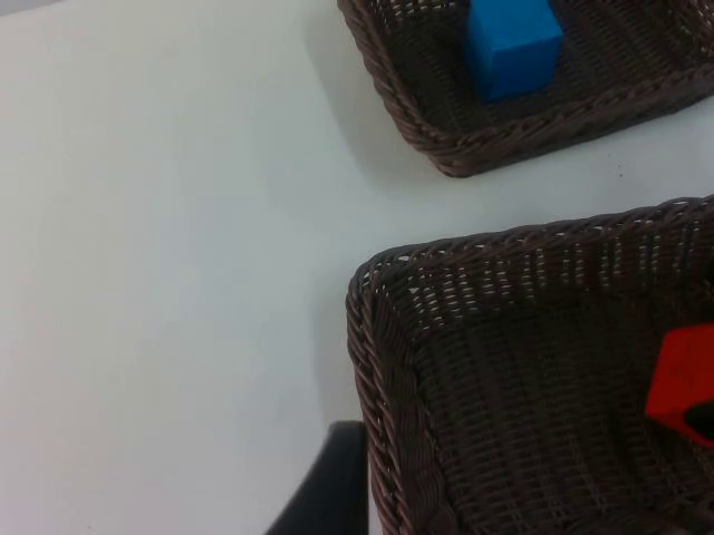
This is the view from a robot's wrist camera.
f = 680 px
Can you measure the white table @ (169, 246) to point (212, 76), in centimeters?
=> roughly 15.6 cm
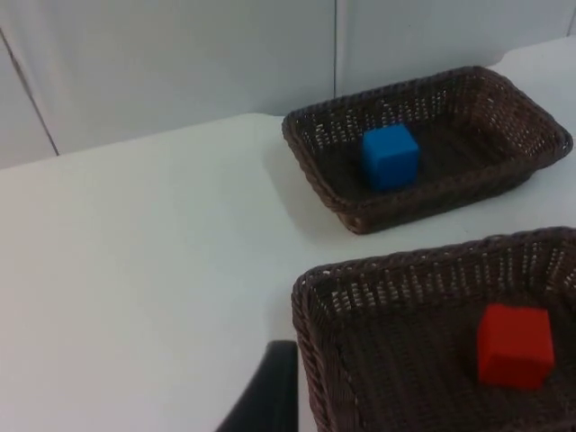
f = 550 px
Can you measure the red cube @ (513, 346) to the blue cube @ (389, 156), in centimeters?
=> roughly 24.6 cm
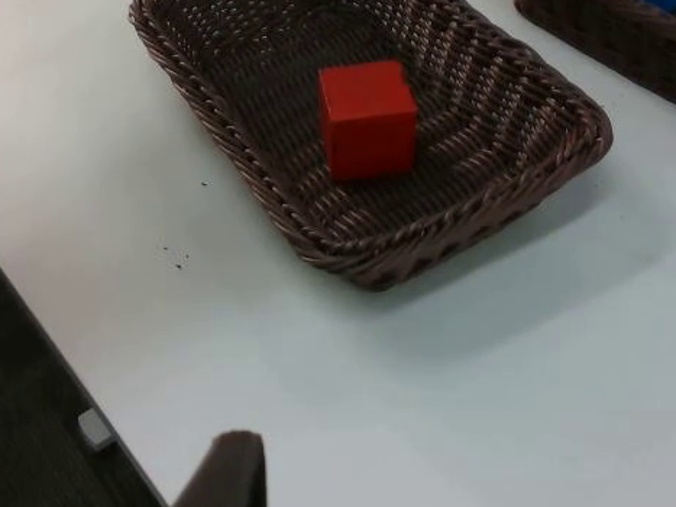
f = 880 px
Can you measure point (64, 345) to point (141, 291), in centimeters?
=> roughly 5.1 cm
